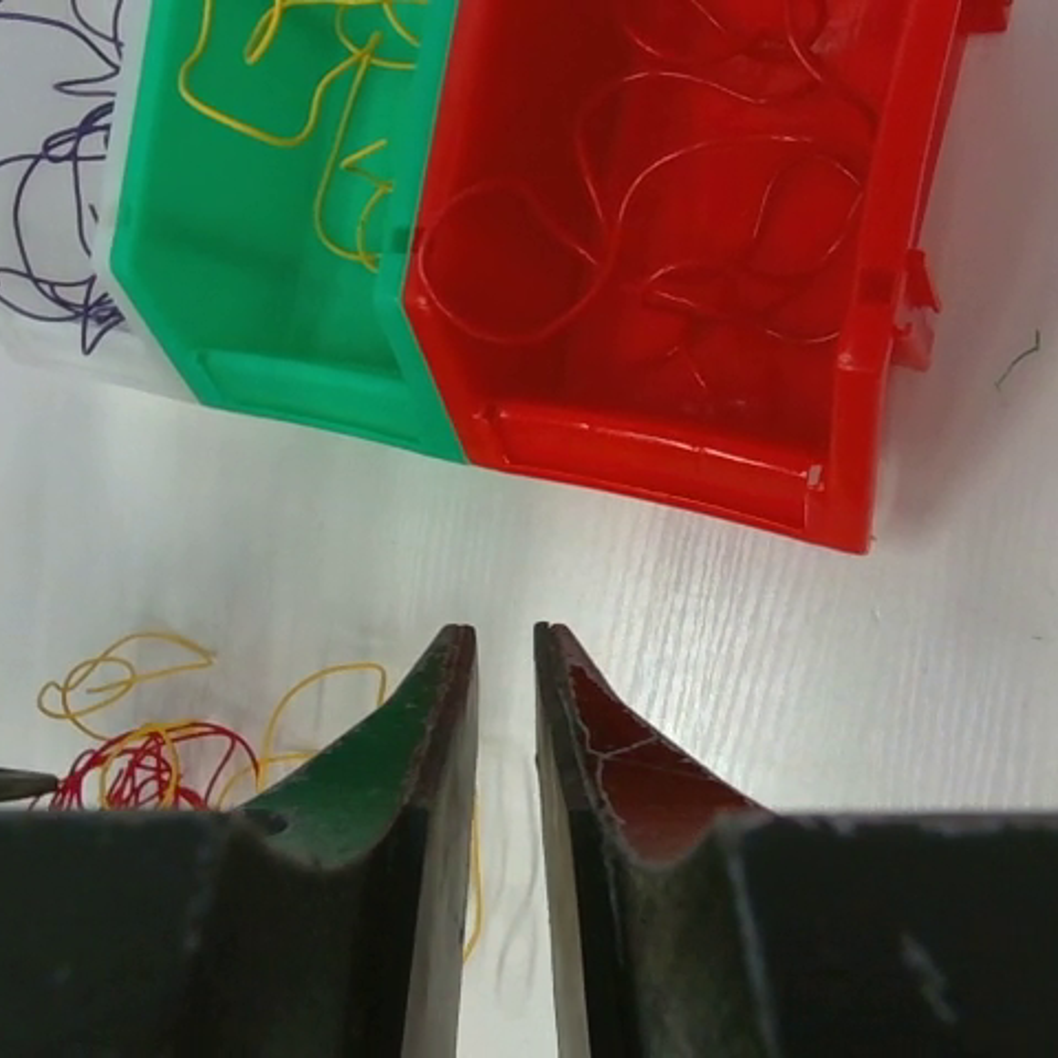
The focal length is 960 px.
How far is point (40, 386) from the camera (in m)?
0.45
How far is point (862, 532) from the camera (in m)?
0.23
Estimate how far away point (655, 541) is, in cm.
29.6
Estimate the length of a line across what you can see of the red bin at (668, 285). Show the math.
Real size ≈ 12.3 cm
Opposite edges: (431, 159), (929, 276)
Size in the image = √((929 - 431)² + (276 - 159)²) = 512 px
